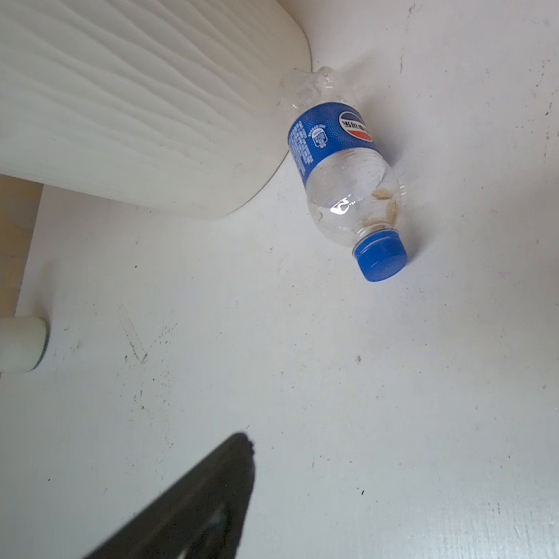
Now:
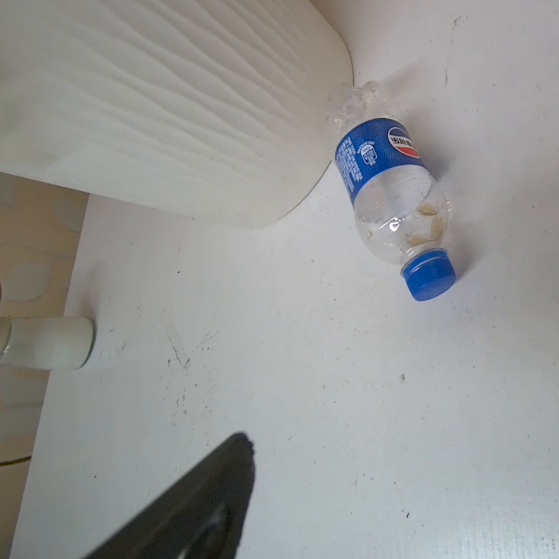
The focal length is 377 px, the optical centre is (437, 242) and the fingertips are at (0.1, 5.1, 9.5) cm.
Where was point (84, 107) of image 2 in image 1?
[18, 88]
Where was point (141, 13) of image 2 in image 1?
out of view
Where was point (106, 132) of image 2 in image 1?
[44, 115]
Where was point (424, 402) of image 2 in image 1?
[379, 381]
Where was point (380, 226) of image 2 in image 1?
[330, 207]
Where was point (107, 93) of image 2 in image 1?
[43, 74]
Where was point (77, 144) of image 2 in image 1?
[12, 127]
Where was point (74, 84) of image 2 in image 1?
[6, 63]
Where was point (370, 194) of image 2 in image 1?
[321, 176]
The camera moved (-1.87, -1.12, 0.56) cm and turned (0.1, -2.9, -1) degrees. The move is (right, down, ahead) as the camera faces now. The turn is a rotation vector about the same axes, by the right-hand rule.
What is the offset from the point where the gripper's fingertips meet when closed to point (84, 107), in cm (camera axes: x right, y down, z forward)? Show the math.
Match in image 1: (18, 88)
Lens distortion: small
Without the rotation = (18, 88) rotated by (-0.1, 2.9, 1) degrees = (61, 90)
Parallax in x = 61 - 84 = -23 px
Pixels from centre = 61 - 437 = -376 px
Depth = (focal length * move right - pixels from centre * move ahead) / parallax = (377 * (-1.87) - (-376) * 0.56) / (-23) = (-704.99 - (-210.56)) / (-23) = -494.43 / (-23) = 21.5 cm
Right of the camera: about -20.2 cm
Down from the camera: about -7.2 cm
From the fingertips = (right, down, depth) - fingertips = (-20.2, -7.2, 21.5) - (0.1, 5.1, 9.5) = (-20.3, -12.3, 12.0) cm
Between the fingers? no
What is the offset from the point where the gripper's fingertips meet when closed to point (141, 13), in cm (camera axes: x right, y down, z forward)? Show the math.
Match in image 1: out of view, so can't triangulate
Depth: about 20.8 cm
Right of the camera: about -16.4 cm
Down from the camera: about -11.8 cm
From the fingertips = (right, down, depth) - fingertips = (-16.4, -11.8, 20.8) - (0.1, 5.1, 9.5) = (-16.5, -16.9, 11.3) cm
Between the fingers? no
